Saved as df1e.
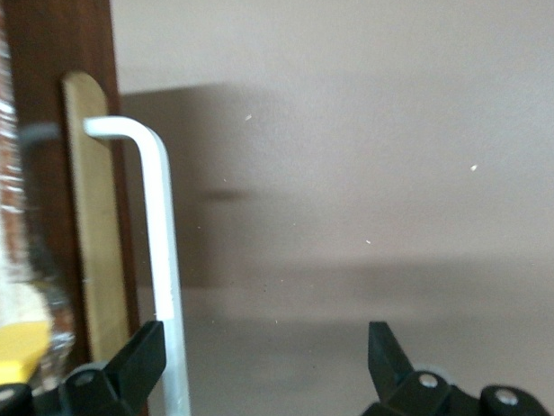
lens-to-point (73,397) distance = 100 mm
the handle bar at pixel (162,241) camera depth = 157 mm
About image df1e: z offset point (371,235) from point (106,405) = 202 mm
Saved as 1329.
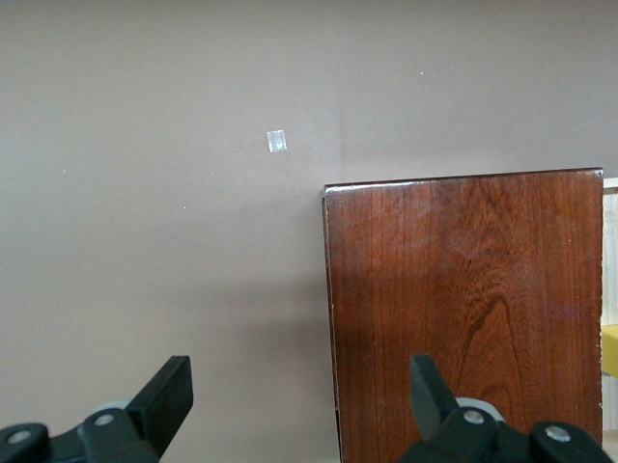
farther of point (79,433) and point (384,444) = point (384,444)
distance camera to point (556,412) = 360 mm
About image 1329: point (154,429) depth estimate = 120 mm
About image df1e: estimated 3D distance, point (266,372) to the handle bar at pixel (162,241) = 204 mm
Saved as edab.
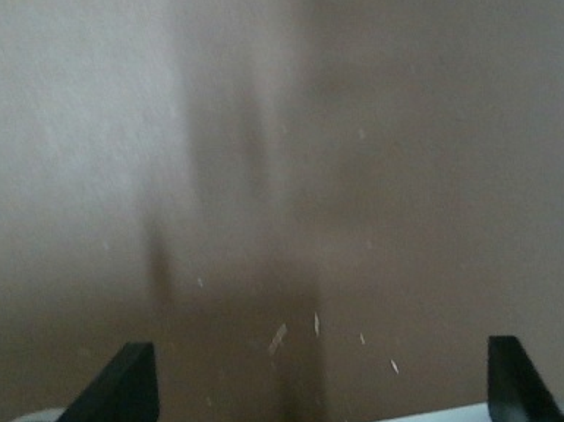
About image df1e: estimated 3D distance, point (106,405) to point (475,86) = 313 mm
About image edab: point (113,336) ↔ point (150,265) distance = 40 mm
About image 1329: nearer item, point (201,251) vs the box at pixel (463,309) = the box at pixel (463,309)
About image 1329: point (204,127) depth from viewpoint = 539 mm
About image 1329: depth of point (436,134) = 542 mm
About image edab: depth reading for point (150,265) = 280 mm
